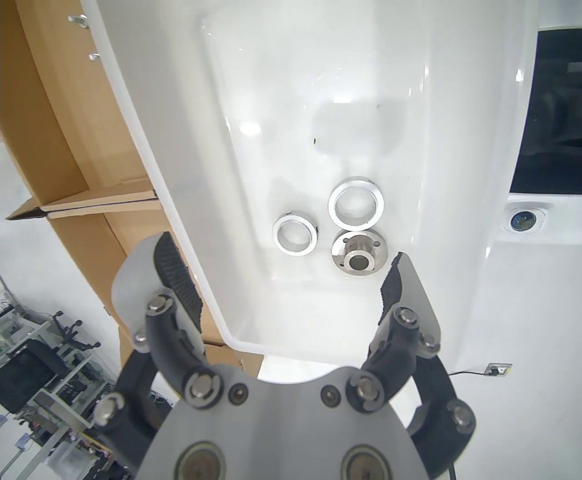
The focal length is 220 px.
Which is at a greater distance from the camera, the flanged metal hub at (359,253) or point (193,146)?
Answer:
the flanged metal hub at (359,253)
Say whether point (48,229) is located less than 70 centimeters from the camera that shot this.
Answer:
no
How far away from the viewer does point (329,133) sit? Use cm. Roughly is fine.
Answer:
around 19 centimeters
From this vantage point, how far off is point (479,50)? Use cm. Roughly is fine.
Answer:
around 13 centimeters
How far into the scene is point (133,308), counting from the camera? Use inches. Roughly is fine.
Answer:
around 3 inches
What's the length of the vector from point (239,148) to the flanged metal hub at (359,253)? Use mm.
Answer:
around 156 millimeters
